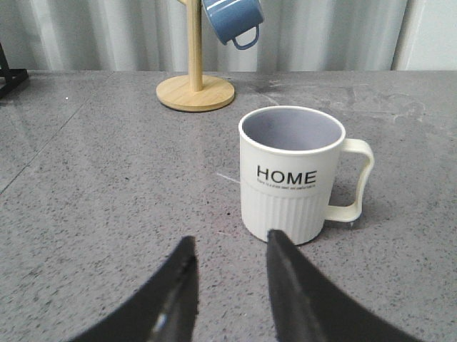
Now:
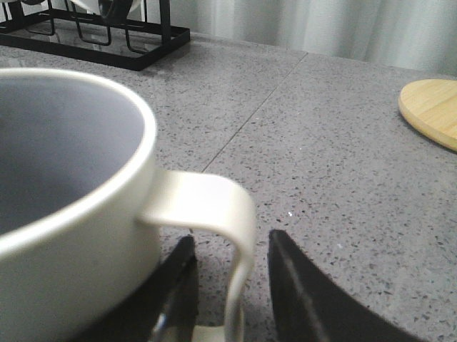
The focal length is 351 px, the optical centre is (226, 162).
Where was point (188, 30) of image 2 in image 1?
[24, 70]
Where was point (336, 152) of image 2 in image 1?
[120, 123]
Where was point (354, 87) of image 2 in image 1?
[139, 88]
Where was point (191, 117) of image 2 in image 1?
[35, 123]
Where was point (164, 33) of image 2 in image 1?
[6, 75]
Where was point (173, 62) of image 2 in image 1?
[18, 93]
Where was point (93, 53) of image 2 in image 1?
out of view
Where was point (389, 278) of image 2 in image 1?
[130, 162]
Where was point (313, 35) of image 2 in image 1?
[117, 59]
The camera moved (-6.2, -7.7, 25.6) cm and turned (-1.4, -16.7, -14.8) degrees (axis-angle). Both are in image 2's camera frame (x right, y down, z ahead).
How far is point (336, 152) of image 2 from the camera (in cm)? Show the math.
In image 1: (120, 123)
Lens distortion: small
Without the rotation = (120, 123) rotated by (1.4, 16.7, 14.8) degrees = (238, 104)
Shift in x = 238 − 336 = -98 px
Pixels from centre = 238 − 226 = 12 px
Depth = (focal length × move right − pixels from centre × move ahead) ÷ shift = (351 × (-6.2) − 12 × 25.6) ÷ (-98) = (-2176.2 − 307.2) ÷ (-98) = -2483.4 ÷ (-98) = 25.3 cm
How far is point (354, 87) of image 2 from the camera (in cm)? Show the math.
In image 1: (139, 88)
Lens distortion: small
Without the rotation = (139, 88) rotated by (1.4, 16.7, 14.8) degrees = (264, 74)
Shift in x = 264 − 354 = -90 px
Pixels from centre = 264 − 226 = 38 px
Depth = (focal length × move right − pixels from centre × move ahead) ÷ shift = (351 × (-6.2) − 38 × 25.6) ÷ (-90) = (-2176.2 − 972.8) ÷ (-90) = -3149 ÷ (-90) = 35.0 cm
